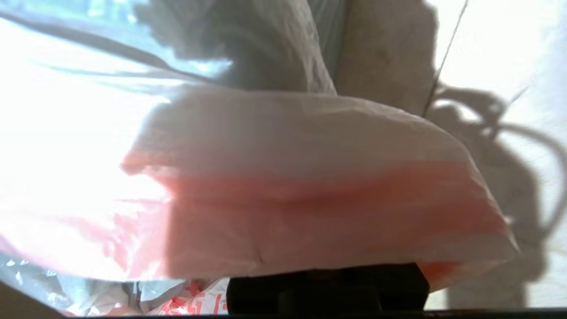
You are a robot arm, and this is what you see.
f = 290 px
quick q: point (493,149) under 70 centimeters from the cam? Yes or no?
yes

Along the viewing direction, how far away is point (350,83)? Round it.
about 31 centimeters

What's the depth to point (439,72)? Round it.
about 28 centimeters

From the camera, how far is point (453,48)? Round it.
about 26 centimeters

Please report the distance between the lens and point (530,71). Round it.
about 25 centimeters

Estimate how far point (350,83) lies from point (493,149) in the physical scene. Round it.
about 16 centimeters

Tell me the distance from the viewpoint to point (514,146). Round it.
about 27 centimeters

